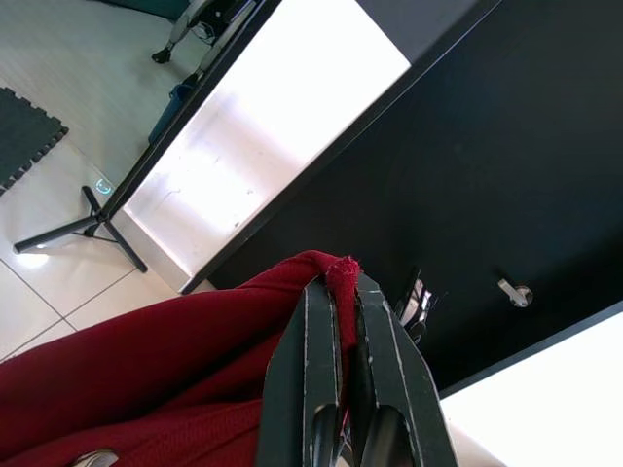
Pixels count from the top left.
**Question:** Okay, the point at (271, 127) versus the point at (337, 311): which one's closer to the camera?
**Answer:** point at (337, 311)

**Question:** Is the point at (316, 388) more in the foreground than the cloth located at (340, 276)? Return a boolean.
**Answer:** True

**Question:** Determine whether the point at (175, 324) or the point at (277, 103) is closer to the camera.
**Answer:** point at (175, 324)

